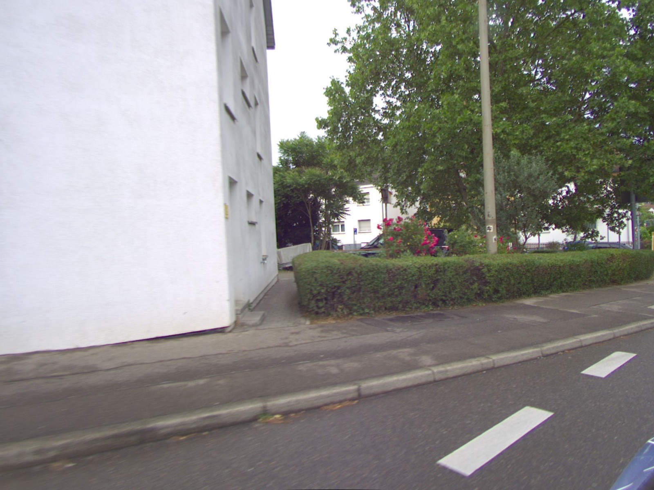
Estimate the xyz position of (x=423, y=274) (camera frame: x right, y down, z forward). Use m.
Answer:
(1.92, 0.57, 8.06)

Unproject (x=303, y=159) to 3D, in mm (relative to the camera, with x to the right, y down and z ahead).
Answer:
(-1660, -5904, 29063)

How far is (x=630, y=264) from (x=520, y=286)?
5.72 metres

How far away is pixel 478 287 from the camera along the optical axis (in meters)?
8.86

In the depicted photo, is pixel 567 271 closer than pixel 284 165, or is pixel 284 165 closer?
pixel 567 271

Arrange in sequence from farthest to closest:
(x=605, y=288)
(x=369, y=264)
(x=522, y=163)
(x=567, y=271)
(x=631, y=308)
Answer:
(x=522, y=163)
(x=605, y=288)
(x=567, y=271)
(x=631, y=308)
(x=369, y=264)

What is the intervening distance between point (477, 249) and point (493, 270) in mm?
2385

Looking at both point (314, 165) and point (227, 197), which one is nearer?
point (227, 197)

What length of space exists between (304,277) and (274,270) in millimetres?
6668

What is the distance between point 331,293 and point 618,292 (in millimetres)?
8318

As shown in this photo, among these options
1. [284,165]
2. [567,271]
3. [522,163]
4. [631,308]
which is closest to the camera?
[631,308]

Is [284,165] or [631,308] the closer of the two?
[631,308]

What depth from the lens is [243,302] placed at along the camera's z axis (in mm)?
7421

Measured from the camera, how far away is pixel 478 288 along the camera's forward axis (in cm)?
909

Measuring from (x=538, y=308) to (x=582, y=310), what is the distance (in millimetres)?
897

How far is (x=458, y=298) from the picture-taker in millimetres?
8781

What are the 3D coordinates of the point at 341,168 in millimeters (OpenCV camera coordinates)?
(800, -4087, 22450)

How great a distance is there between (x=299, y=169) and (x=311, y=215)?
314 centimetres

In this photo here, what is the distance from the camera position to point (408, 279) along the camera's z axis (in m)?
7.85

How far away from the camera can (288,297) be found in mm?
10438

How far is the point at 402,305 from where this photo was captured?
317 inches

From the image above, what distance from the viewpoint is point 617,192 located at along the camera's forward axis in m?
19.4

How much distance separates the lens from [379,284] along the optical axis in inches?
298
